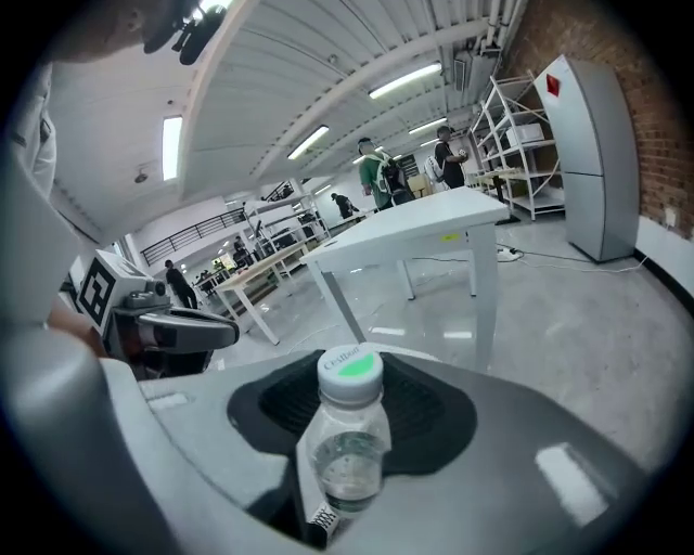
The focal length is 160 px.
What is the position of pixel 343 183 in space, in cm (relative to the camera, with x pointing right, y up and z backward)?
(-39.3, 327.2, -546.6)

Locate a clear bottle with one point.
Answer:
(348, 444)

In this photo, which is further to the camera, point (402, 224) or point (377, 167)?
point (377, 167)

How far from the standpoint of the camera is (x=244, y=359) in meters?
1.444

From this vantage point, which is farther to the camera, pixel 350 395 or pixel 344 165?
pixel 344 165

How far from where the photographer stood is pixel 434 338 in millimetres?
872

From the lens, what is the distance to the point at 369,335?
112.9 centimetres

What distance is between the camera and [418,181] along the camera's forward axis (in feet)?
13.855

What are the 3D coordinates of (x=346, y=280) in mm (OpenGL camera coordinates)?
(-104, -71, -2241)

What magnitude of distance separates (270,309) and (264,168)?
3149 millimetres

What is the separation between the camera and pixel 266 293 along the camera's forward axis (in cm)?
332.7

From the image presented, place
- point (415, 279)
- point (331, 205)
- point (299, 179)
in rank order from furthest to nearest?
point (331, 205)
point (299, 179)
point (415, 279)

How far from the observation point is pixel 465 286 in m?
1.123

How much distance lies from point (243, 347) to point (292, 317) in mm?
714

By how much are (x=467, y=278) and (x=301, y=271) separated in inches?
136.84

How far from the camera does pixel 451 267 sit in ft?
4.727

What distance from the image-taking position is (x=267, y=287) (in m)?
3.436

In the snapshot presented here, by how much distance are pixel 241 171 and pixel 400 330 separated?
4.355 meters
